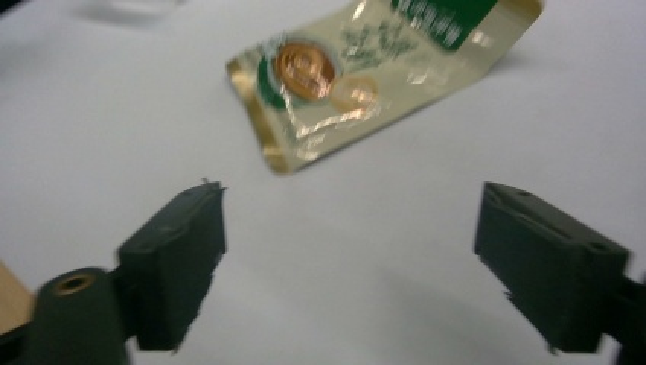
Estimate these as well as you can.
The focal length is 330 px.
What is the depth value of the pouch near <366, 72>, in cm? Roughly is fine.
approximately 21 centimeters

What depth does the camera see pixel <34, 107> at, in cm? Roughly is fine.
approximately 30 centimeters

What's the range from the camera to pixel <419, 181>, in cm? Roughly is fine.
approximately 17 centimeters

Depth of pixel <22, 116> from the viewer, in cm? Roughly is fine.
approximately 30 centimeters

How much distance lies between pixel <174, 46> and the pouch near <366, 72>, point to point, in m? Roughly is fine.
approximately 0.20 meters

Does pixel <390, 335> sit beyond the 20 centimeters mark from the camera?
no

